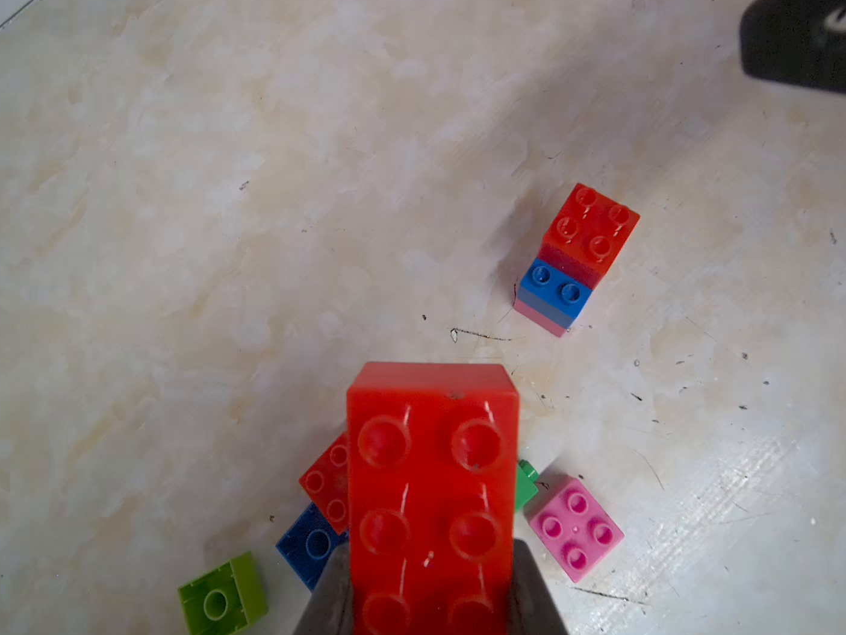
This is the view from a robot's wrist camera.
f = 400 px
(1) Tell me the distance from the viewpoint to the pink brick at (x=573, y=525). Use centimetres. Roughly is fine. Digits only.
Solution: 19
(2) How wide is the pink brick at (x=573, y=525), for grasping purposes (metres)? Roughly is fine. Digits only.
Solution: 0.03
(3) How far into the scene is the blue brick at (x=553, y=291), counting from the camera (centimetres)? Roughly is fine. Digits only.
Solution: 20
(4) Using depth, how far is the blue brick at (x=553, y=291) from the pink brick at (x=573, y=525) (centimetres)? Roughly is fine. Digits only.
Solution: 10
